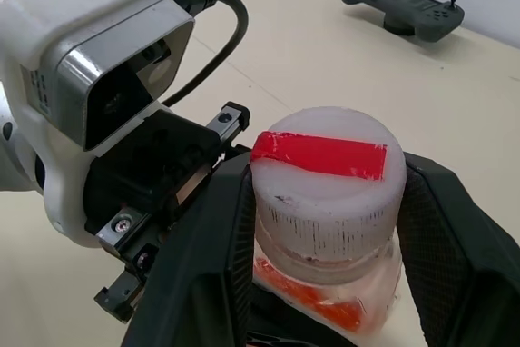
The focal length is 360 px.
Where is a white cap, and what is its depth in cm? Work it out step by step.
Position in the image: (319, 179)
Edge pixels: (257, 200), (403, 190)
Size in pixels = sqrt((403 - 257)**2 + (200 - 190)**2) = 146 px
Physical size ~ 3.3 cm
Distance from the camera = focal length * physical size / size in pixels = 360 * 3.3 / 146 = 8.1 cm
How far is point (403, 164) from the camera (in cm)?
8.3
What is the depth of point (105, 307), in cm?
12.6
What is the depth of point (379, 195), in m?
0.078
